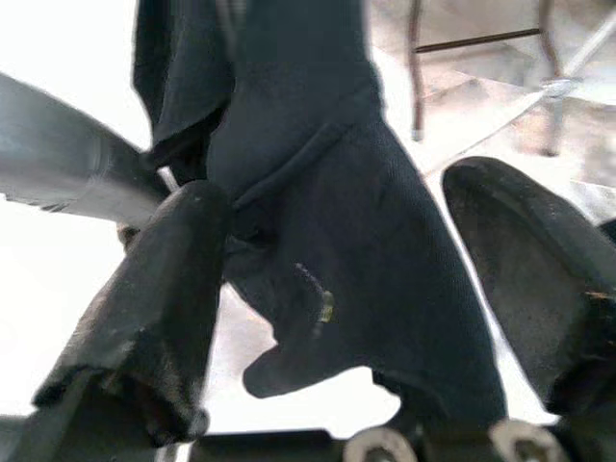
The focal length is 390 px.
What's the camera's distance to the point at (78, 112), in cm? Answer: 34.3
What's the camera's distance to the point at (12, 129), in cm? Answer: 29.4
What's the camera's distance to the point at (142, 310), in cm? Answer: 6.1
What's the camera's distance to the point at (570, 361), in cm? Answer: 6.3
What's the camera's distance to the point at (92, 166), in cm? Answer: 35.5
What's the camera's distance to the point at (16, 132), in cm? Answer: 29.7
